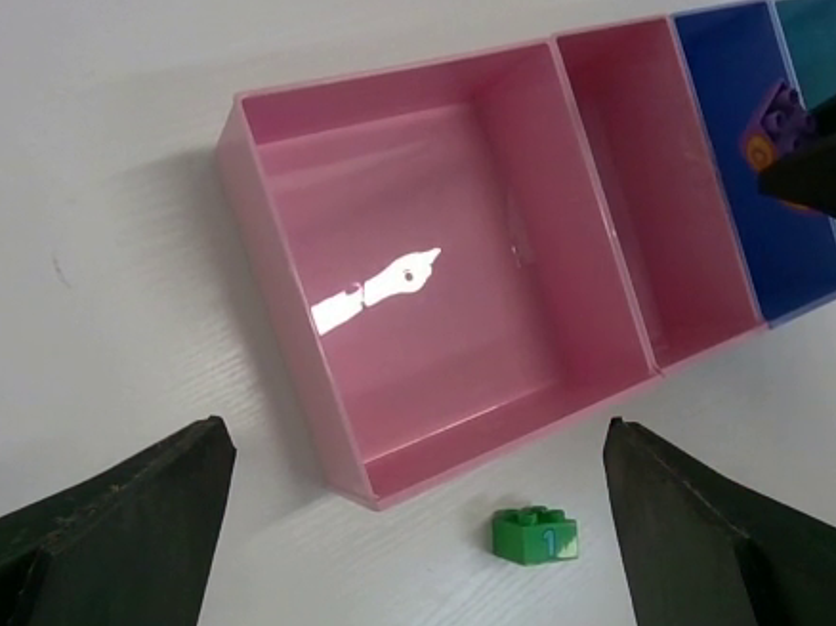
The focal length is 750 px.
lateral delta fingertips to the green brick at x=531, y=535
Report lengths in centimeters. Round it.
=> 5 centimeters right
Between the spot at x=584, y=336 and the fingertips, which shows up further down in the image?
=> The fingertips
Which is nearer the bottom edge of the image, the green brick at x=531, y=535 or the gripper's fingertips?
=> The green brick at x=531, y=535
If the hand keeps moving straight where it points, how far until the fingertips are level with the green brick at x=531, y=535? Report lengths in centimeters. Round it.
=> About 8 centimeters
